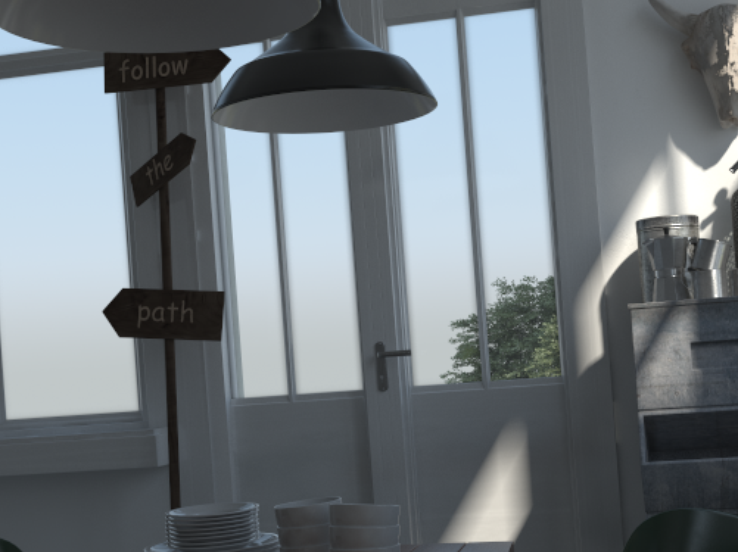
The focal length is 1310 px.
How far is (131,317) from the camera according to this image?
15.2ft

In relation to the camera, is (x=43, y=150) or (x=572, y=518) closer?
(x=572, y=518)

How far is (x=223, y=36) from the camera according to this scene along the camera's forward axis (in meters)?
2.96

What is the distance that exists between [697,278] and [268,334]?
1626 mm

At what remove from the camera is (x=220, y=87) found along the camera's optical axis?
4.90 metres

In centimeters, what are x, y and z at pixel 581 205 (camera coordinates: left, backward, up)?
(-73, -447, 24)

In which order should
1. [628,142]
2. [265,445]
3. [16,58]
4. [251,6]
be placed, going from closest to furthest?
[251,6]
[628,142]
[265,445]
[16,58]

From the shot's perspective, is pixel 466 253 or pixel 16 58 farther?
pixel 16 58

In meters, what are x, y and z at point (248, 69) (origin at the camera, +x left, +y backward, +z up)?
(0.33, -3.63, 0.56)

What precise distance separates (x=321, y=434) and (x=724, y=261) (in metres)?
1.60

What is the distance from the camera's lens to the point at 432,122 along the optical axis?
4.70 metres

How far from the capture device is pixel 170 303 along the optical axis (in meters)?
4.63

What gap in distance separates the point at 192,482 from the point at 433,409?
0.93 m

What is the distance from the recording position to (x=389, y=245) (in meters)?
4.64

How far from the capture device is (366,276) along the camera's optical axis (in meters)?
4.65

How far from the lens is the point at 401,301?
467 centimetres

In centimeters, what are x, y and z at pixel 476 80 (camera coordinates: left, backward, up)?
(-38, -466, 69)

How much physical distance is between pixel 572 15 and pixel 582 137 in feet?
1.38

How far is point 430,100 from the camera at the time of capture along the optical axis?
3849 millimetres

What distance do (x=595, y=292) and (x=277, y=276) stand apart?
1.17m

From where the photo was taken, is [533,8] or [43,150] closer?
[533,8]

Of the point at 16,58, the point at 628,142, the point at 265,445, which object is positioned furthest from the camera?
the point at 16,58

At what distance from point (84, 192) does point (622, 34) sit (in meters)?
2.08
